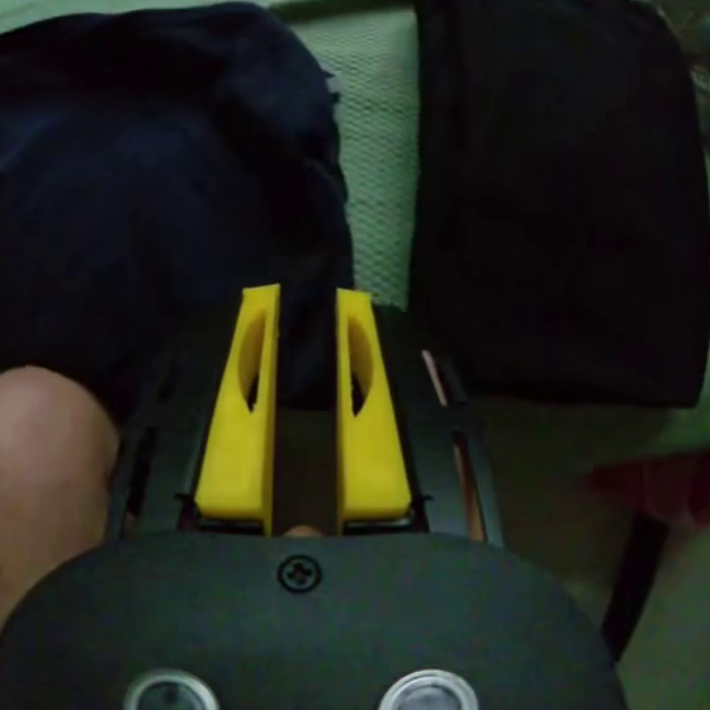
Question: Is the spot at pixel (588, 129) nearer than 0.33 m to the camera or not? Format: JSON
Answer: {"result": true}

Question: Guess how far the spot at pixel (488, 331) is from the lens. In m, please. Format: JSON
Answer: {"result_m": 0.154}

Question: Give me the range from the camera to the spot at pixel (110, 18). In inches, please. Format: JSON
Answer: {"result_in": 5.8}

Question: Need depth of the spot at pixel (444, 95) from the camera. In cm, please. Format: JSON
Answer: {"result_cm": 17.2}

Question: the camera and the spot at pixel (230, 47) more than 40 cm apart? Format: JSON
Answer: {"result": false}

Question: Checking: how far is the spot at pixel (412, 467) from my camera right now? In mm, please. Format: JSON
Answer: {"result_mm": 72}

